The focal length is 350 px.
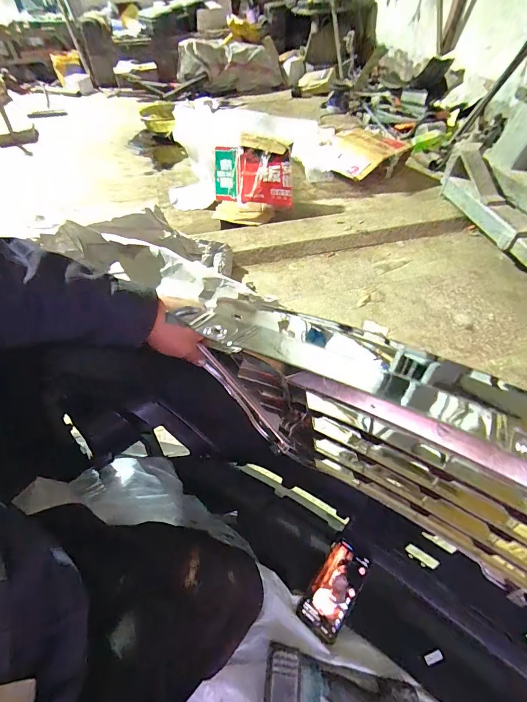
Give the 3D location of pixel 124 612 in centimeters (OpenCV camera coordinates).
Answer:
(-15.6, 29.2, 38.4)

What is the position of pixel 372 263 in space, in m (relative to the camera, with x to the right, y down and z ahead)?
(0.412, -0.332, 1.337)

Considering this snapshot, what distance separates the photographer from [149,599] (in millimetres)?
431

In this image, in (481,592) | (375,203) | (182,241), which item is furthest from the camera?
(375,203)

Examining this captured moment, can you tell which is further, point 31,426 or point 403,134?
point 403,134

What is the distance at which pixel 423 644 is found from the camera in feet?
2.02

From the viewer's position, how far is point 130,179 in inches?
75.53

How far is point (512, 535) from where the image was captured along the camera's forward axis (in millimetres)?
436

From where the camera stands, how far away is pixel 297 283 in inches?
50.71

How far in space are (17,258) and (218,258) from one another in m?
0.97

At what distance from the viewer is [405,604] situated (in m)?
0.65

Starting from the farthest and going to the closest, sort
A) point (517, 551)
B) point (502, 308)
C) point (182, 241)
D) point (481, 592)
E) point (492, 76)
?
point (492, 76)
point (182, 241)
point (502, 308)
point (481, 592)
point (517, 551)

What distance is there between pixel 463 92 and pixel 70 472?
9.046 feet

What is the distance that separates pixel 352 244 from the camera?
1.40 meters

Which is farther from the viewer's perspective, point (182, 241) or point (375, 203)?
point (375, 203)

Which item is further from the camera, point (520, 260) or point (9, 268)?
point (520, 260)

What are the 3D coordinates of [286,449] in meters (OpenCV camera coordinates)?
(0.039, 0.171, 0.608)

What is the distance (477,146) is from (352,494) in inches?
63.26

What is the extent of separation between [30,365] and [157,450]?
273mm

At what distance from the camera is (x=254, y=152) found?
60.10 inches

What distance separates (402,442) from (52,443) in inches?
25.40

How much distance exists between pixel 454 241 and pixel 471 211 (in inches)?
6.74

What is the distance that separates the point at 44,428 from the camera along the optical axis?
652 millimetres
